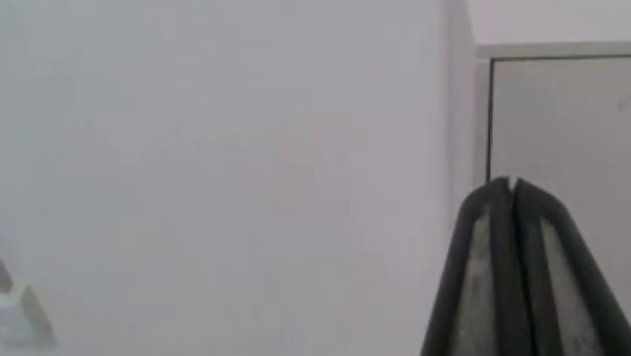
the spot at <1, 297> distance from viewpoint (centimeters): 109.1
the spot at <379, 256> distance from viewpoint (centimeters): 101.2
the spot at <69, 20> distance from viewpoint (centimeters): 84.7
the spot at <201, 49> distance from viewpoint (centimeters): 85.0
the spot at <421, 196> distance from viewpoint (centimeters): 94.3
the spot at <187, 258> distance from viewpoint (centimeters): 104.2
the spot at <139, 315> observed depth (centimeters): 112.2
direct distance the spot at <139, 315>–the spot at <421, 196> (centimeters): 46.9
